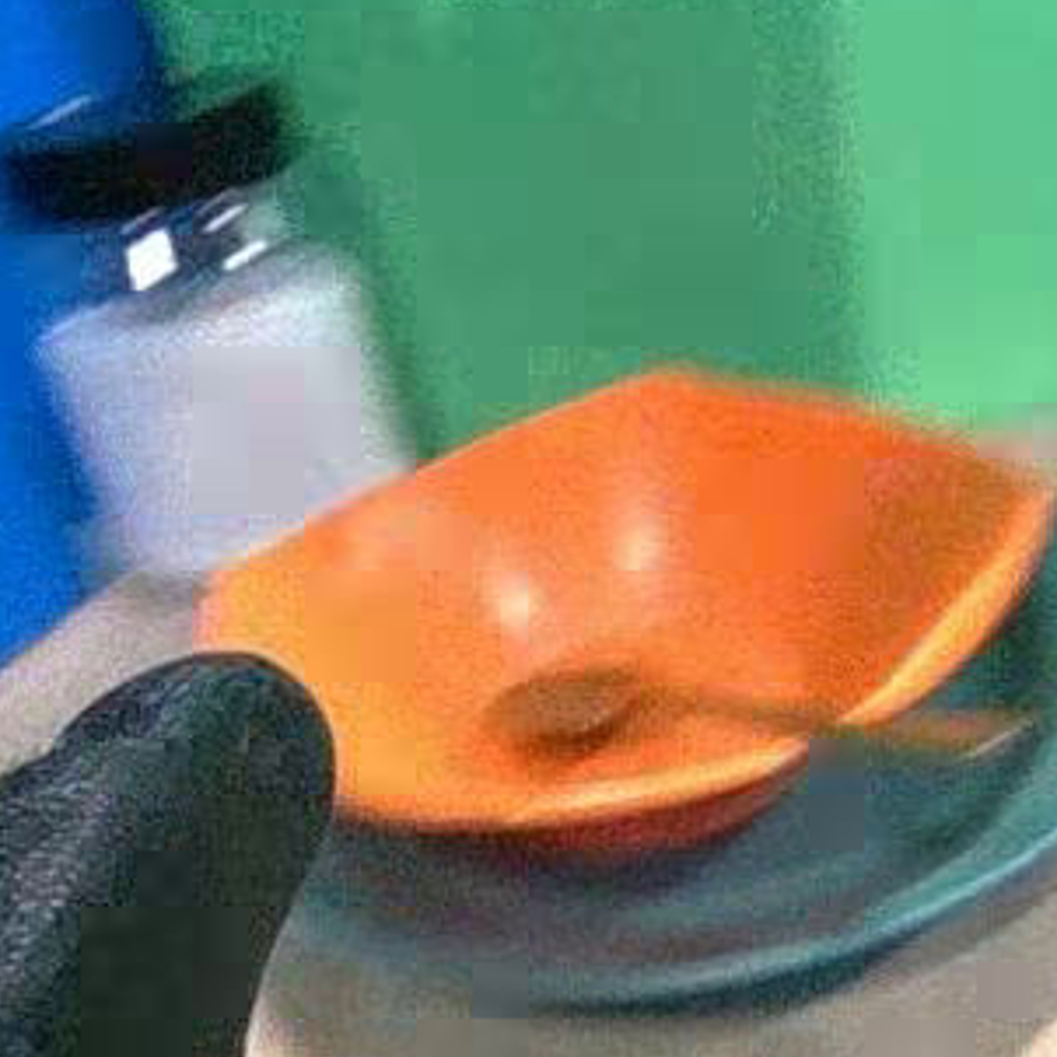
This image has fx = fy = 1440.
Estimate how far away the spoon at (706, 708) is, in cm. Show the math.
Real size: about 13.2 cm
Edges: (491, 705), (1034, 715)
Size in the image = sqrt((1034 - 491)^2 + (715 - 705)^2) = 543 px
Depth = focal length * real size / size in the image = 1440 * 13.2 / 543 = 35.0 cm
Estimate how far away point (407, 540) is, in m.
0.370
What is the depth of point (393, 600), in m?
0.360
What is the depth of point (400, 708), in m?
0.339
